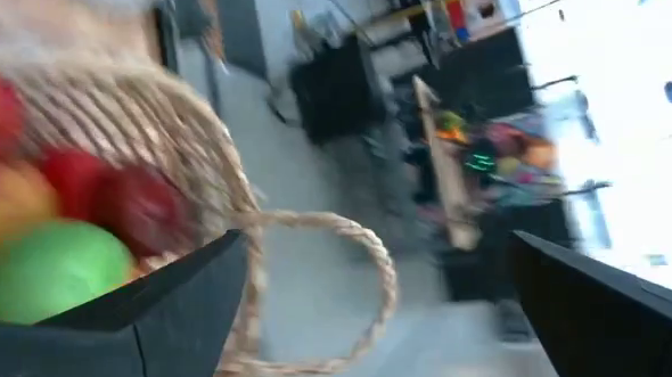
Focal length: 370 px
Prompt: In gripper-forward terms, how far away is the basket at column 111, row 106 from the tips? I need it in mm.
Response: 235 mm.

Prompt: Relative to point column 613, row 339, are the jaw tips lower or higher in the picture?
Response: In the picture, the jaw tips appear higher than point column 613, row 339.

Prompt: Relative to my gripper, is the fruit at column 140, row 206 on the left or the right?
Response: For the fruit at column 140, row 206, it's left.

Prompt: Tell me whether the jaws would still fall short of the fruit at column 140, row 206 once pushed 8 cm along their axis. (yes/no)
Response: Yes

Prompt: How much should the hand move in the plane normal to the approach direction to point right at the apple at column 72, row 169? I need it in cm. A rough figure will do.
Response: It's 25 cm to the left and 4 cm down.

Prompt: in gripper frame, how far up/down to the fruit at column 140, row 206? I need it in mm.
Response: Shift 67 mm down.

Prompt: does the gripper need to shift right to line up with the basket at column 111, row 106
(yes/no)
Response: No

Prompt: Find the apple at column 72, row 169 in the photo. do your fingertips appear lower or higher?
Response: The fingertips are lower in the photo.

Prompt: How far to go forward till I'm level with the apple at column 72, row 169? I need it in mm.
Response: About 202 mm, forward only.

